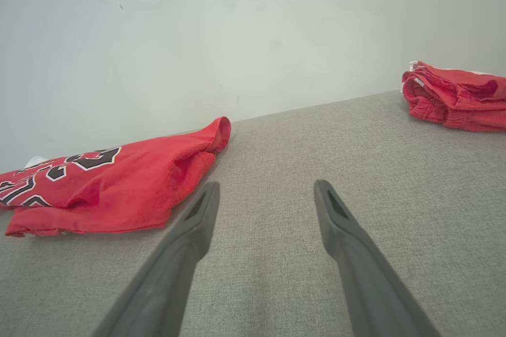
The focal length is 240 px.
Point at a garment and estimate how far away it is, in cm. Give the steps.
Position in the image: (479, 102)
Endpoints: (490, 131), (495, 76)
Apparent size = sqrt((495 - 490)^2 + (131 - 76)^2) = 55 px
Physical size ≈ 5.7 cm
Distance from the camera = focal length * physical size / apparent size = 240 * 5.7 / 55 = 24.9 cm
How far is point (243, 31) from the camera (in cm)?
51.7
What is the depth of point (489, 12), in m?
0.47
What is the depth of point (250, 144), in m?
0.34
